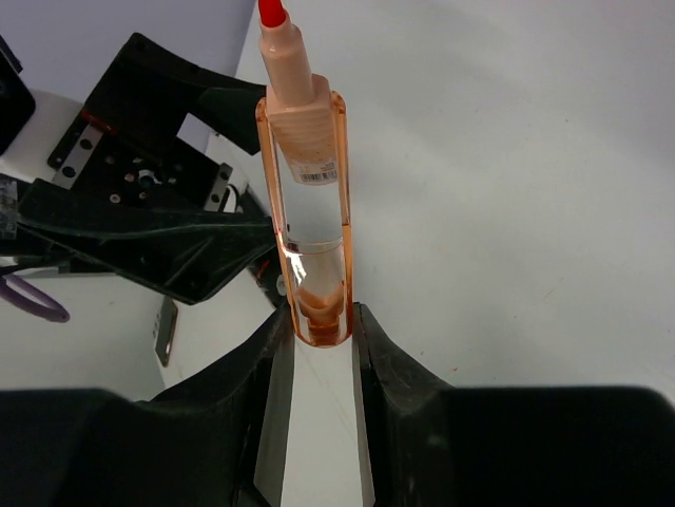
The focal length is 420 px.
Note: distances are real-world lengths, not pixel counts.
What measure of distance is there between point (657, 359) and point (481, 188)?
16.8 cm

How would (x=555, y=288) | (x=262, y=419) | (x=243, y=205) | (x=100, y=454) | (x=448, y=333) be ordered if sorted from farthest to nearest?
(x=243, y=205) → (x=448, y=333) → (x=555, y=288) → (x=262, y=419) → (x=100, y=454)

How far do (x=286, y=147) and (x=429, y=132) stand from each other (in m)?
0.29

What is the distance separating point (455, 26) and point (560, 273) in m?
0.23

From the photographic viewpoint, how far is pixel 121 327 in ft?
3.10

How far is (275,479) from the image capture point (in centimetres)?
10.1

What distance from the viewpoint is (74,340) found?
89.3 centimetres

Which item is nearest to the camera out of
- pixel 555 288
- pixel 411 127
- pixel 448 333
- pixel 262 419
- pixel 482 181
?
pixel 262 419

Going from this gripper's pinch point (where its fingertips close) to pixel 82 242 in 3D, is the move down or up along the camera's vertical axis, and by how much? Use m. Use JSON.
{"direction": "up", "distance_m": 0.026}

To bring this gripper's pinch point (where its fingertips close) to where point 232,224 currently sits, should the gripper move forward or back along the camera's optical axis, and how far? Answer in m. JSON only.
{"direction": "forward", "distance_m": 0.054}

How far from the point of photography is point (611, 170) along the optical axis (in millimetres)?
268

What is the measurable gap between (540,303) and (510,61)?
7.35 inches

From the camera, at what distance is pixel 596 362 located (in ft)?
0.90

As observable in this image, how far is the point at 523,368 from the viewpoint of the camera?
31.4 cm

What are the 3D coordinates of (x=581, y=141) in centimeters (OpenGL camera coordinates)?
(16.5, 7.9, -28.2)

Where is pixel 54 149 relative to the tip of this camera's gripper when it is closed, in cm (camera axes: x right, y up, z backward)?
(-14.7, 7.7, -7.1)

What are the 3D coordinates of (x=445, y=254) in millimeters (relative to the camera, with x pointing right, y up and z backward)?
(94, 2, -370)

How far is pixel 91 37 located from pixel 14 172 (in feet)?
1.61

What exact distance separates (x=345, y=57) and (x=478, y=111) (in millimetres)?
202

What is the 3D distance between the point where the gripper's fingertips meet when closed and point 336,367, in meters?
0.36

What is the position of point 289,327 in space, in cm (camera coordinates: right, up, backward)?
(-1.5, -2.2, -12.7)

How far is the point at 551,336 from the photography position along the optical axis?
29.9cm

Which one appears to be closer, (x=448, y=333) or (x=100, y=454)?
(x=100, y=454)

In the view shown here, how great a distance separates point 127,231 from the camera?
0.20 metres

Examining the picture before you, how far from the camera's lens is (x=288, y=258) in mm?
135

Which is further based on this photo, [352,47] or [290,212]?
[352,47]

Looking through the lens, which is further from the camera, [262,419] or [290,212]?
[290,212]
